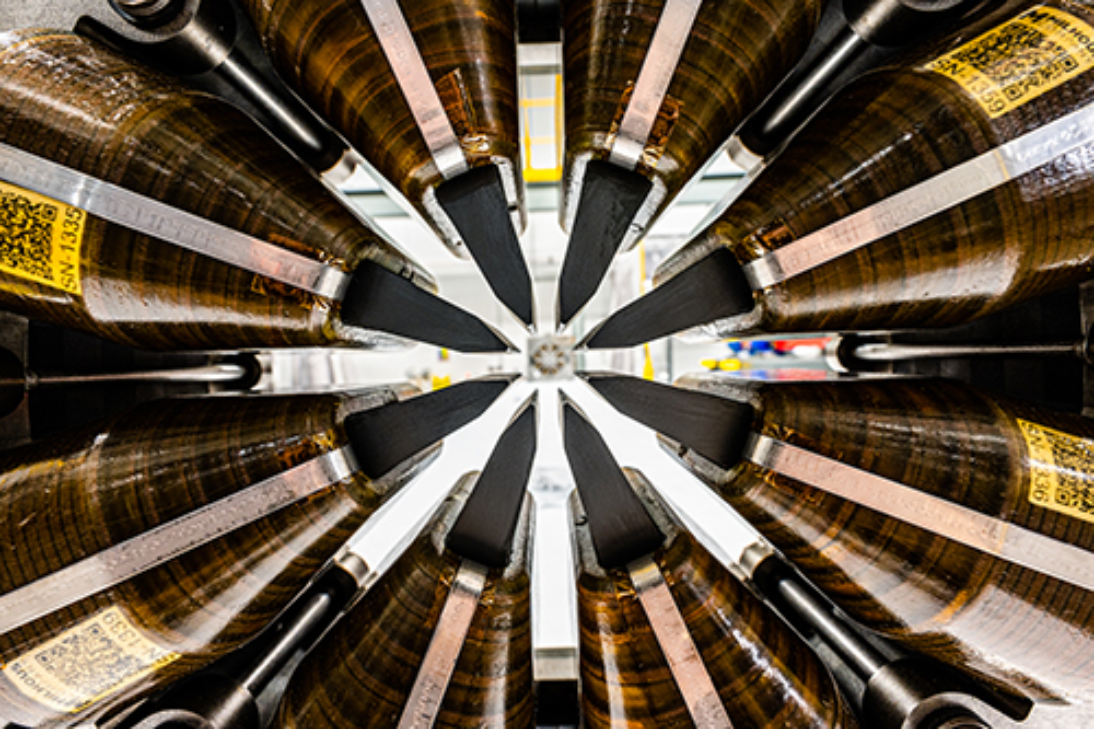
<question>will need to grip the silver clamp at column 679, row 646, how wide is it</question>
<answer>10 mm.</answer>
